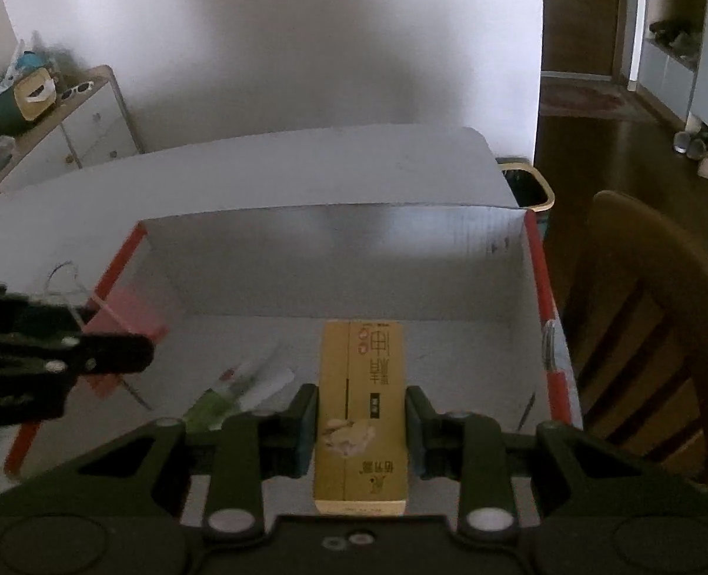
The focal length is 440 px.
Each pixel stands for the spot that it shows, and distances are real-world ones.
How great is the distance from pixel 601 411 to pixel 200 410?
1.409 ft

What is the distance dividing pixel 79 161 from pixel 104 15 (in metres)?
0.445

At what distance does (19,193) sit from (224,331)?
64.1 cm

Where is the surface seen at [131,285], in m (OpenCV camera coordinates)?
(-0.156, -0.001, 0.277)

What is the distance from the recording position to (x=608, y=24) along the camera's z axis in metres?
1.971

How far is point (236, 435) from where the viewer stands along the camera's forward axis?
3.32 inches

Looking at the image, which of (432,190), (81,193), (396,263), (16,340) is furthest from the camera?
(81,193)

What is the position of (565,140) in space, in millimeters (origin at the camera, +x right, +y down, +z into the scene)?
(1000, -697, 1813)

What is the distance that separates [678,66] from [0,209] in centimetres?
278.0

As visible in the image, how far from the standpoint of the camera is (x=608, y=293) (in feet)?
1.307

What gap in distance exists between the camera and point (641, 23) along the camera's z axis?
1806mm

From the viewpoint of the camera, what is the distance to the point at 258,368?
313 millimetres

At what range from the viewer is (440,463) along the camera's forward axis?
0.094 meters

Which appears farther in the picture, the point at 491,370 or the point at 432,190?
the point at 432,190

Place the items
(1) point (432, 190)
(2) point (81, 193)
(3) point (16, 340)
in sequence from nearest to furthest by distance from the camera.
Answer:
(3) point (16, 340) < (1) point (432, 190) < (2) point (81, 193)

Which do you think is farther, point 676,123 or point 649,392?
point 676,123

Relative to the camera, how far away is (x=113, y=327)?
18.2cm

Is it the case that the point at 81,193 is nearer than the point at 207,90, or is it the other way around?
the point at 81,193

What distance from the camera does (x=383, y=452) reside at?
0.376ft

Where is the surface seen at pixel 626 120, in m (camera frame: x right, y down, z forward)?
(1.477, -0.910, 1.914)

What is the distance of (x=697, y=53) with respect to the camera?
1.497 meters

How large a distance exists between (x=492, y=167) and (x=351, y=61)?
2.561ft

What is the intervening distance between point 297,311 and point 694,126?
2371mm
